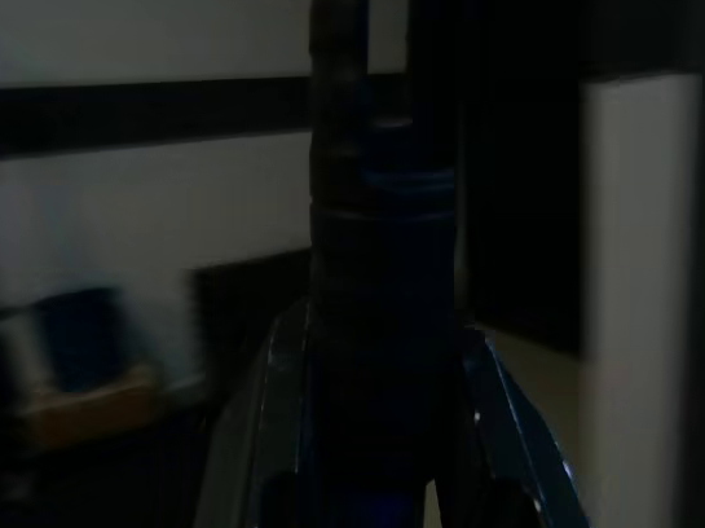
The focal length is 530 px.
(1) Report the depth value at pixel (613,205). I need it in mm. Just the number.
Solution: 883
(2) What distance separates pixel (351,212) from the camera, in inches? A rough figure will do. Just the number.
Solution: 3
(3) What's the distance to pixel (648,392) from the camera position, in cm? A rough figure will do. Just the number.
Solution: 92
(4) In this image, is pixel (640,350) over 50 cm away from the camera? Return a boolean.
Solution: true
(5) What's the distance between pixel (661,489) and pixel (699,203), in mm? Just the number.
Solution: 516
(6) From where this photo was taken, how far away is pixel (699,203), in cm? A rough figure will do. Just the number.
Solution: 85
